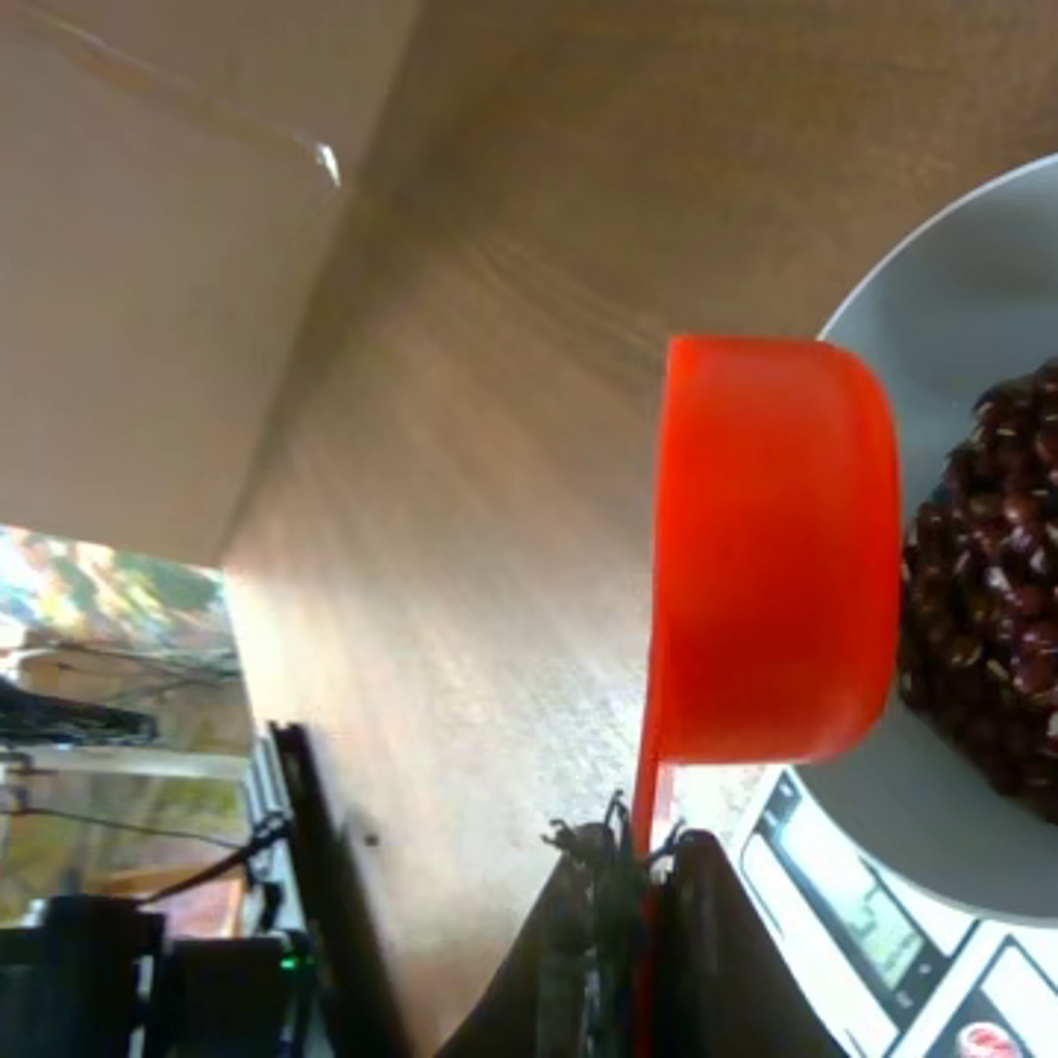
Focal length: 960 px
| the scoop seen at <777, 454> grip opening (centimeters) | 2.7 |
